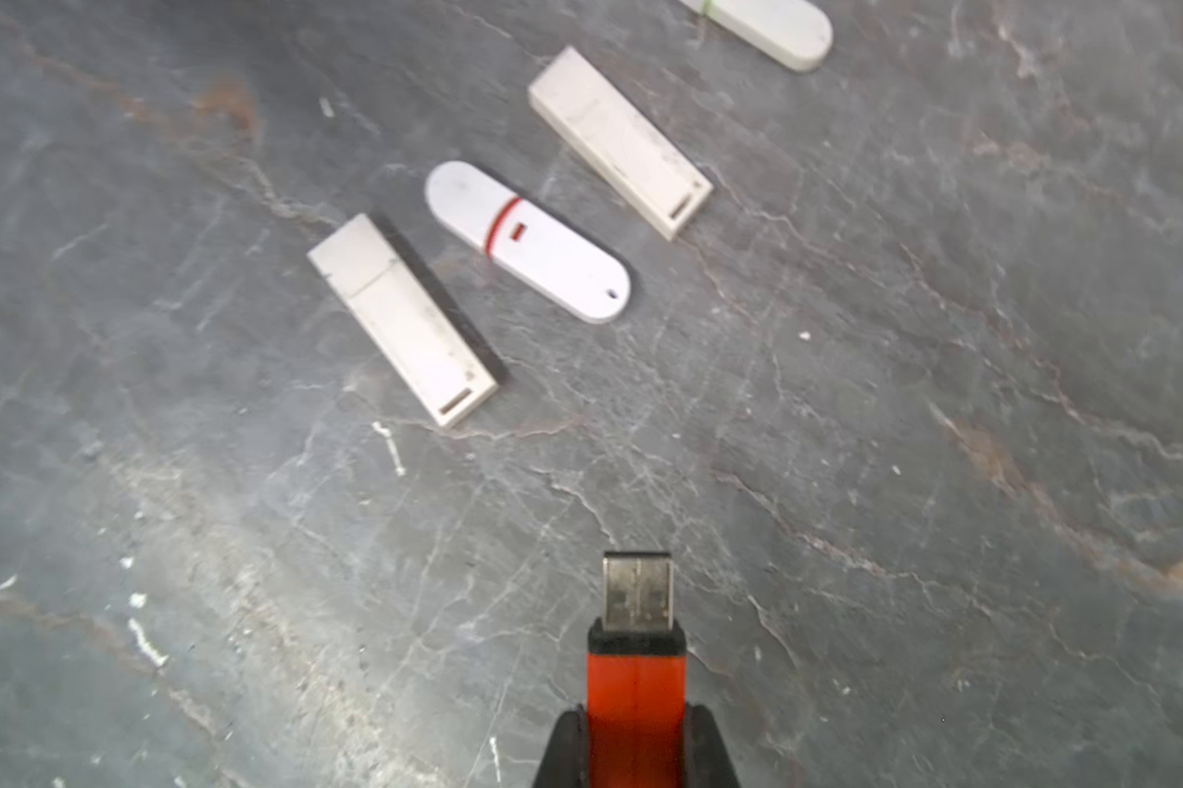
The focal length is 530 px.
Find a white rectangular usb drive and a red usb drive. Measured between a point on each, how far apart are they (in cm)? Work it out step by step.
White rectangular usb drive: at (356, 261), depth ≈ 14.0 cm
Red usb drive: at (639, 650), depth ≈ 8.7 cm
Offset across the image ≈ 10.6 cm
Depth offset = 14.0 - 8.7 = 5.3 cm
Distance = √(offset across the image² + depth offset²) = √(10.6² + 5.3²) = 11.9 cm
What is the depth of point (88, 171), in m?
0.14
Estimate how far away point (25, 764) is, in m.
0.13
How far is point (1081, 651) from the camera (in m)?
0.16
